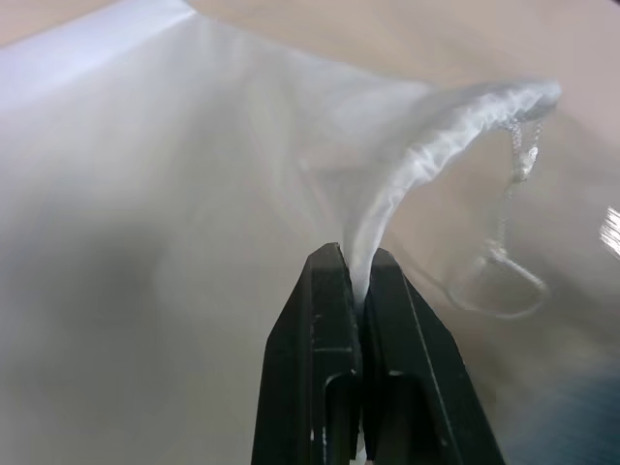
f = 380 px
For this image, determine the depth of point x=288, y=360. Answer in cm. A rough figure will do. 6 centimetres
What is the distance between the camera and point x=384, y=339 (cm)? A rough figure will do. 6 centimetres
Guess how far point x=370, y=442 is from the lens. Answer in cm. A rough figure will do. 7 centimetres
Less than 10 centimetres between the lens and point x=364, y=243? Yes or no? yes
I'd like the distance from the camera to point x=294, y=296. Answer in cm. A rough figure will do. 7 centimetres
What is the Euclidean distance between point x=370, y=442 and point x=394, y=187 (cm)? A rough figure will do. 5 centimetres
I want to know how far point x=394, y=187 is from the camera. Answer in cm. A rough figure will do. 8 centimetres
